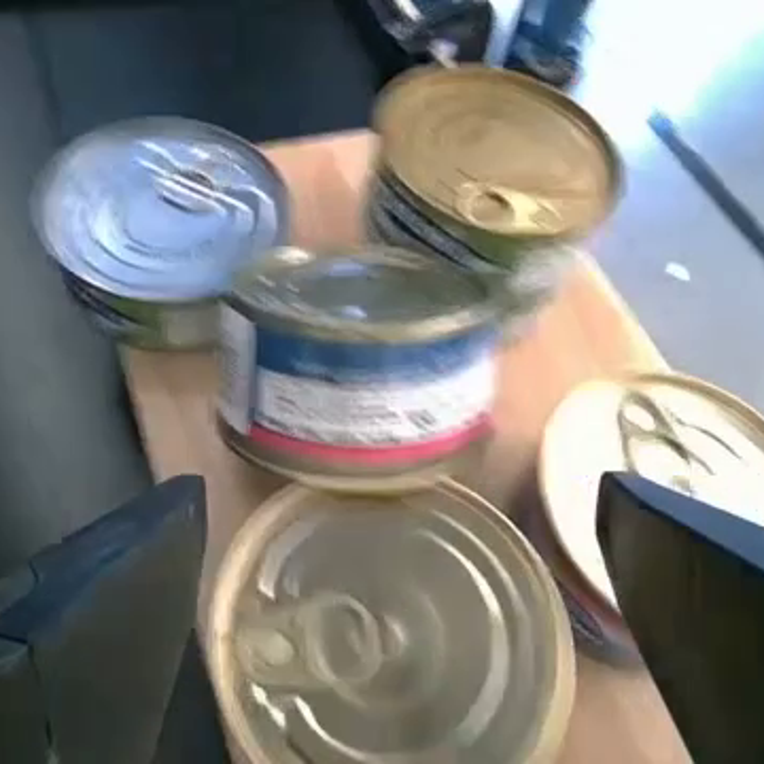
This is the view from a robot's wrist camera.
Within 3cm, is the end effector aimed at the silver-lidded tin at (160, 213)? no
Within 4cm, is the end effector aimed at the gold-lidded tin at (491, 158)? no
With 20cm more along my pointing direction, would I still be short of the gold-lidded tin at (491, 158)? no
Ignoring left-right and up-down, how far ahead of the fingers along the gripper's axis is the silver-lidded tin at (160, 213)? That'd be 0.150m.
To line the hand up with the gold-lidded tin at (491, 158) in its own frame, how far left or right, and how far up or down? Go 0.038m to the right and 0.045m up.
